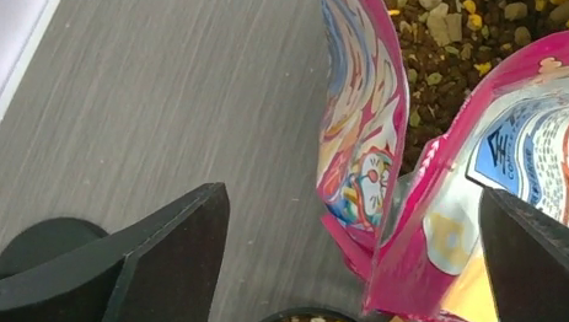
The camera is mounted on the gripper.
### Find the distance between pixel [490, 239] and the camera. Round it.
13 centimeters

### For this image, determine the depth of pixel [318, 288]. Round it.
42 centimeters

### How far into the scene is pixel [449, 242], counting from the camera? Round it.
15 centimeters

